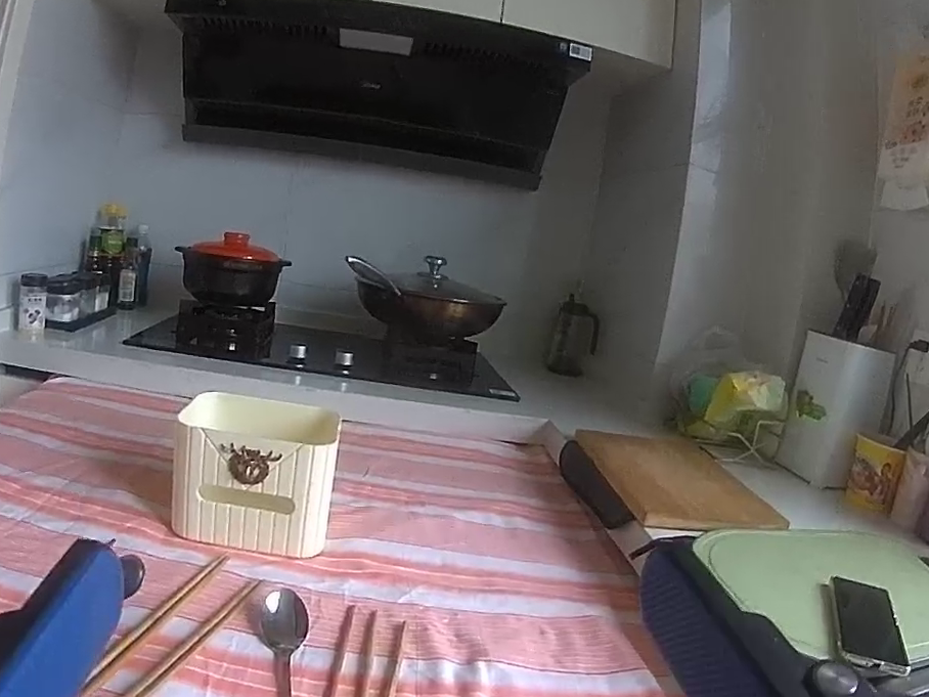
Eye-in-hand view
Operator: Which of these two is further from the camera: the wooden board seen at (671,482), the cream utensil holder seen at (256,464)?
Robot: That's the wooden board.
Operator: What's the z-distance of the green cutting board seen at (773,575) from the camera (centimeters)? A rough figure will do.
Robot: That's 51 cm.
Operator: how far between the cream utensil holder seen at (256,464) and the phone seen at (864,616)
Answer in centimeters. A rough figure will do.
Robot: 60 cm or so.
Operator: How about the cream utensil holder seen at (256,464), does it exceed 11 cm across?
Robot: yes
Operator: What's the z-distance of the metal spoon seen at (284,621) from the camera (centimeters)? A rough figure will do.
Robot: Looks like 47 cm.
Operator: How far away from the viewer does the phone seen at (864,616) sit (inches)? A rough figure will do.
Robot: It's about 16 in away.
